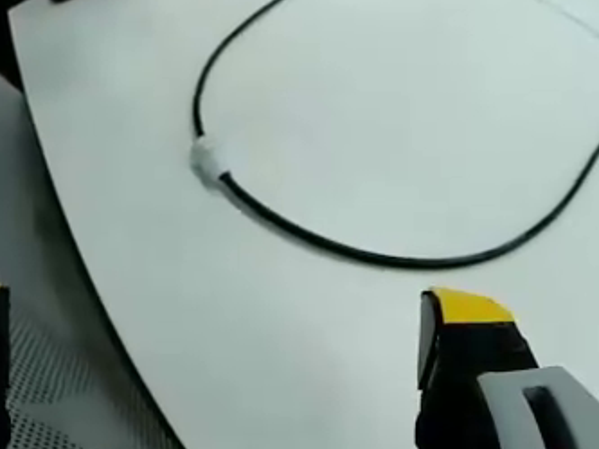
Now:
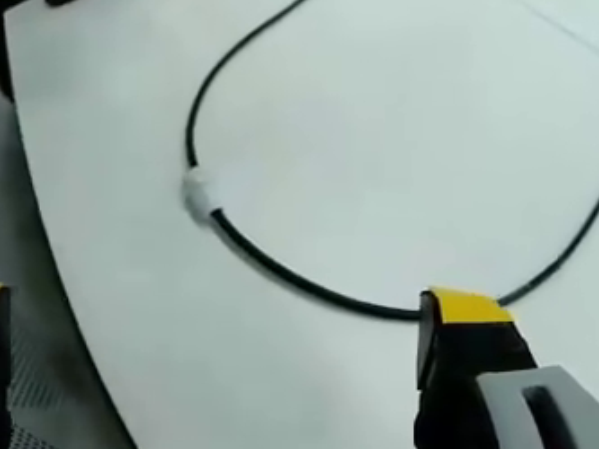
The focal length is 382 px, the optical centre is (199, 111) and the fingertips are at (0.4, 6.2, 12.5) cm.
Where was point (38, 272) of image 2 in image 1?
[58, 254]
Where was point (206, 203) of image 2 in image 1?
[215, 168]
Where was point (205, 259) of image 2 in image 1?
[216, 220]
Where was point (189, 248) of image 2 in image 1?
[200, 211]
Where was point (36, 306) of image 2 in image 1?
[55, 293]
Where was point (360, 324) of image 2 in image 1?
[366, 276]
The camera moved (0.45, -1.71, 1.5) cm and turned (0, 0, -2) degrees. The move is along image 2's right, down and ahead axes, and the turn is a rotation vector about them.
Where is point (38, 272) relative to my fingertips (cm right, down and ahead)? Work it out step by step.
Match in image 1: (58, 254)
Lens distortion: too large to triangulate
Depth ≈ 23.9 cm
Right of the camera ≈ -11.5 cm
Down from the camera ≈ 11.5 cm
From the fingertips = (right, down, depth) - fingertips = (-11.5, 11.5, 23.9) - (0.4, 6.2, 12.5) = (-11.9, 5.3, 11.4) cm
Between the fingers? no
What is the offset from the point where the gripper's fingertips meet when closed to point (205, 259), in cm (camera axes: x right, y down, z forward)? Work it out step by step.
Match in image 1: (216, 220)
Lens distortion: too large to triangulate
Depth ≈ 21.5 cm
Right of the camera ≈ 0.4 cm
Down from the camera ≈ 8.8 cm
From the fingertips = (right, down, depth) - fingertips = (0.4, 8.8, 21.5) - (0.4, 6.2, 12.5) = (0.0, 2.6, 9.0) cm
Between the fingers? no
